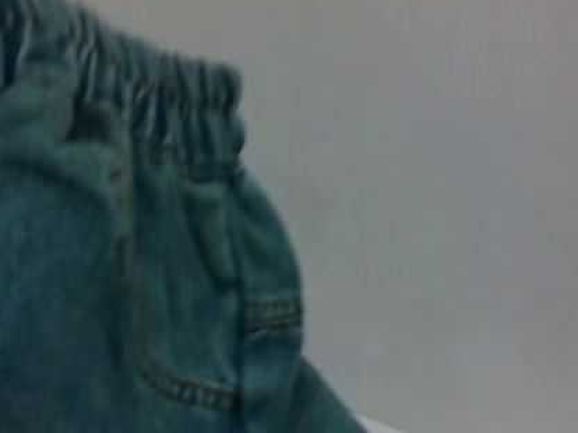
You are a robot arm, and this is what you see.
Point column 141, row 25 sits 494 millimeters from the camera.
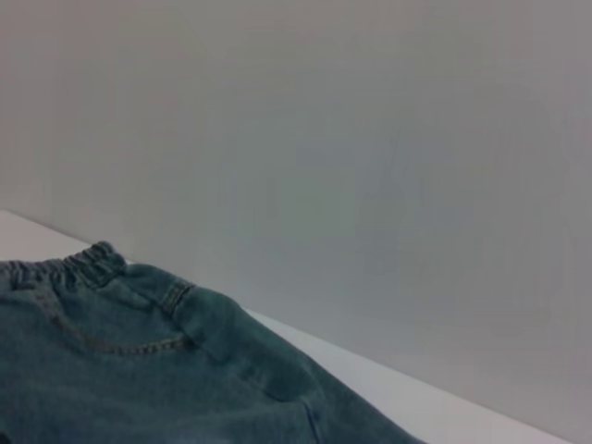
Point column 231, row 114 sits 501 millimeters from the camera.
